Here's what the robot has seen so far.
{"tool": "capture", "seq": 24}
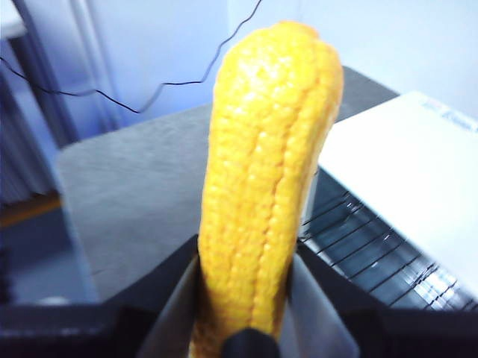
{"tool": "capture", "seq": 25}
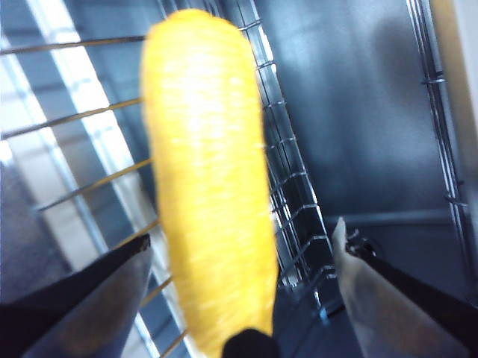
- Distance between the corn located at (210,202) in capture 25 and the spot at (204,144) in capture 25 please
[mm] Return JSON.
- {"answer_mm": 20}
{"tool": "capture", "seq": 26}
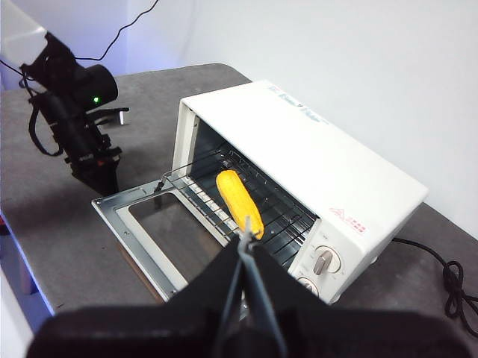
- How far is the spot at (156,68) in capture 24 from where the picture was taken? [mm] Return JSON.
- {"answer_mm": 1402}
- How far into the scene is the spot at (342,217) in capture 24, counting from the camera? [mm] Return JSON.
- {"answer_mm": 514}
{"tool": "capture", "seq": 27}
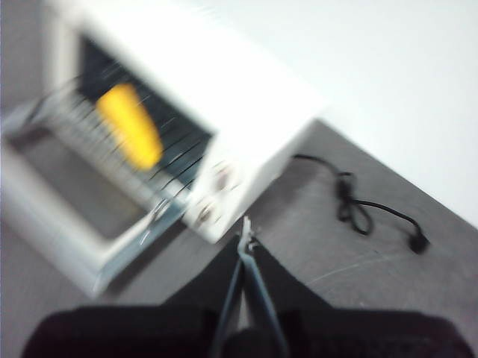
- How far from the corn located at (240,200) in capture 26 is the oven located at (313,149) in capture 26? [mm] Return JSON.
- {"answer_mm": 140}
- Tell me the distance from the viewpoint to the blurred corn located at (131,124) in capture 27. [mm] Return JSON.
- {"answer_mm": 459}
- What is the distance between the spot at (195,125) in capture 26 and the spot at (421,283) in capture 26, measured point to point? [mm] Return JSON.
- {"answer_mm": 516}
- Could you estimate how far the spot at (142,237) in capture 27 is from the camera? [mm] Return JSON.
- {"answer_mm": 451}
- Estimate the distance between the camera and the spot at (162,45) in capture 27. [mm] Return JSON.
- {"answer_mm": 455}
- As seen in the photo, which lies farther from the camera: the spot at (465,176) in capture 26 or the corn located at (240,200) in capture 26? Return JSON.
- {"answer": "spot at (465,176) in capture 26"}
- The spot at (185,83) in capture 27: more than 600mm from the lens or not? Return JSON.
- {"answer": false}
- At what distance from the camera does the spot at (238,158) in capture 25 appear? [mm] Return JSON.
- {"answer_mm": 119}
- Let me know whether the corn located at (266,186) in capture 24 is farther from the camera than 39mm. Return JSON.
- {"answer": true}
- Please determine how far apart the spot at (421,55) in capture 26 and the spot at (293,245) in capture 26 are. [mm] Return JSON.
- {"answer_mm": 519}
